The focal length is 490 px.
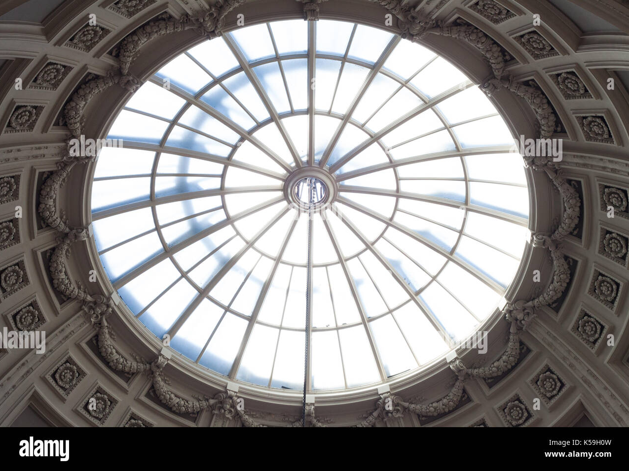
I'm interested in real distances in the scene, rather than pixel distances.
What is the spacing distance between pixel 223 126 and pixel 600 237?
32.8 ft

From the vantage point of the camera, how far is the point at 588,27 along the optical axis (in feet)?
27.8

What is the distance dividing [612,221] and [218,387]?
11692 mm

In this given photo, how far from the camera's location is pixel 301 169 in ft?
49.4

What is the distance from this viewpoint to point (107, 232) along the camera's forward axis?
45.9ft

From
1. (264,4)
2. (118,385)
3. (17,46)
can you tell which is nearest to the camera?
(17,46)

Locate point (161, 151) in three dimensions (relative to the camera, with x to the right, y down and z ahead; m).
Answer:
(-4.18, -2.30, 13.44)

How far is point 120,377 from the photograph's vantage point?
1393 cm

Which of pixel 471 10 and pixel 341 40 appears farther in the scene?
pixel 341 40

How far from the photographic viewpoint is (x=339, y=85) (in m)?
13.1

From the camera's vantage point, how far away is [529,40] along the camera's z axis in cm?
956

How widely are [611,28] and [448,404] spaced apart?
1052 centimetres

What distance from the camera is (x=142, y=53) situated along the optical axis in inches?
429

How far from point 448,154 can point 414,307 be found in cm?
522

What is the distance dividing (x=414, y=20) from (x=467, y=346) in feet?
30.6

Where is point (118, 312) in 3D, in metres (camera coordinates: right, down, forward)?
(-5.52, 2.16, 13.87)

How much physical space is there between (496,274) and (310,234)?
6244 millimetres

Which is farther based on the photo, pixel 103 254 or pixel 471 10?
pixel 103 254

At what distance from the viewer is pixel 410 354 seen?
631 inches

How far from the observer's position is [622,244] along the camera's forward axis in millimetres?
11247

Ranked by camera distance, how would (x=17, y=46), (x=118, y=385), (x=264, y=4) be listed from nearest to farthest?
(x=17, y=46) < (x=264, y=4) < (x=118, y=385)

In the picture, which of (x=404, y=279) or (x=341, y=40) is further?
(x=404, y=279)

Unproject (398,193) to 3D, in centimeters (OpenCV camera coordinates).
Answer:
(261, -130, 1520)
